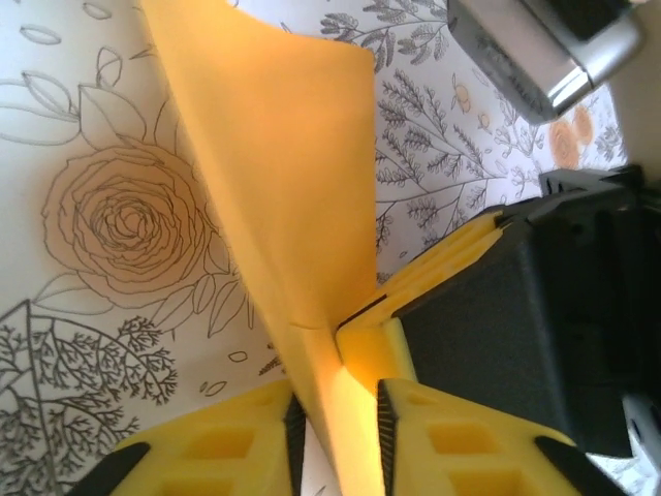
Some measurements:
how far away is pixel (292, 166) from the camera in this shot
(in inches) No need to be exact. 5 inches.
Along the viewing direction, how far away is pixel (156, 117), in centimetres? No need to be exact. 11 centimetres.
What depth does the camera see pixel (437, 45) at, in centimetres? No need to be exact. 19 centimetres.
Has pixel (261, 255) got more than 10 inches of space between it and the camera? No.
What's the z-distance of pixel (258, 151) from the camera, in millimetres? 126 millimetres.
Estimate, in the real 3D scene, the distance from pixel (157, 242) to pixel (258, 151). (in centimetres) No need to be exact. 4 centimetres.
